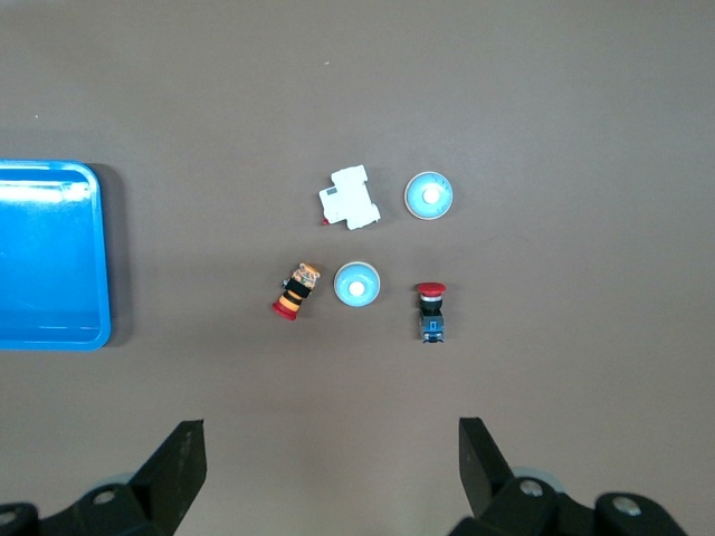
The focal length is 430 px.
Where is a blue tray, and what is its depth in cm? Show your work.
Location: (53, 261)
Opposite edges: (55, 161), (55, 348)
Size in pixels = 348 − 161 = 187 px
Actual size ≈ 26.1 cm
Distance from the camera = focal length × actual size / size in pixels = 430 × 26.1 / 187 = 60.0 cm
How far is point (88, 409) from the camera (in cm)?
65.6
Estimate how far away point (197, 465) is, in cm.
14.3
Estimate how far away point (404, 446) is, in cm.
65.3
